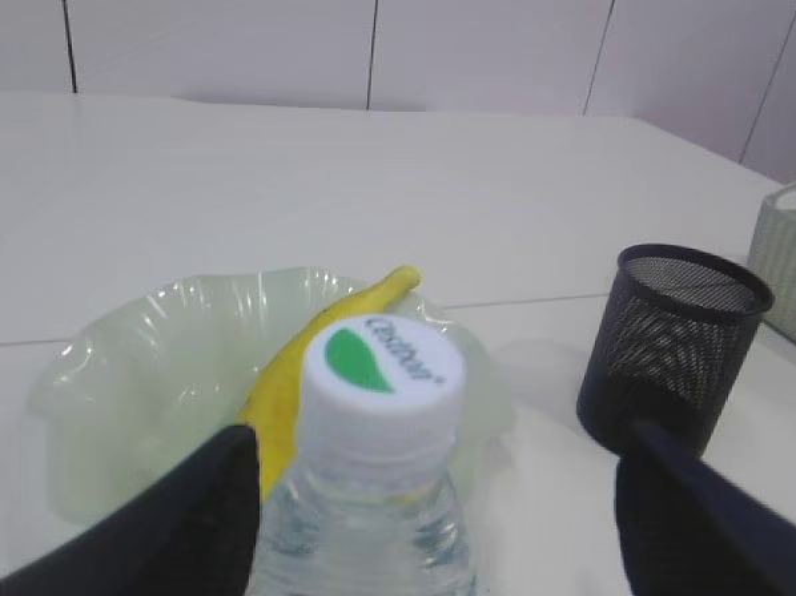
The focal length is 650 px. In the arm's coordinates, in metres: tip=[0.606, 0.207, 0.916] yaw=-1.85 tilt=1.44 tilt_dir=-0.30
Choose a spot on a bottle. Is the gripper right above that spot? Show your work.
Bottle: at (362, 555)
Going straight down, the gripper lands at: (439, 469)
Offset right in the picture ≈ -0.012 m
Offset up in the picture ≈ -0.002 m
Picture right, in the arm's axes = (cos(yaw), sin(yaw)) = (cos(-1.85), sin(-1.85)) = (-0.276, -0.961)
Picture up, in the arm's axes = (-sin(yaw), cos(yaw)) = (0.961, -0.276)
Move = offset right · picture right + offset up · picture up = -0.012 · (-0.276, -0.961) + (-0.002) · (0.961, -0.276) = (0.001, 0.012) m
New position = tip + move = (0.606, 0.207) + (0.001, 0.012) = (0.607, 0.219) m
Length of the move = √(0.001² + 0.012²) = 0.012 m
Lined up (within 0.02 m)? 0.012 < 0.02, so yes
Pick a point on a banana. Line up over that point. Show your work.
Banana: at (270, 411)
Going straight down, the gripper lands at: (439, 469)
Offset right in the picture ≈ -0.056 m
Offset up in the picture ≈ 0.146 m
Picture right, in the arm's axes = (cos(yaw), sin(yaw)) = (cos(-1.85), sin(-1.85)) = (-0.276, -0.961)
Picture up, in the arm's axes = (-sin(yaw), cos(yaw)) = (0.961, -0.276)
Move = offset right · picture right + offset up · picture up = -0.056 · (-0.276, -0.961) + 0.146 · (0.961, -0.276) = (0.156, 0.014) m
New position = tip + move = (0.606, 0.207) + (0.156, 0.014) = (0.762, 0.221) m
Length of the move = √(0.156² + 0.014²) = 0.157 m
Lined up to begin with (within 0.02 m)? 0.157 ≥ 0.02, so no
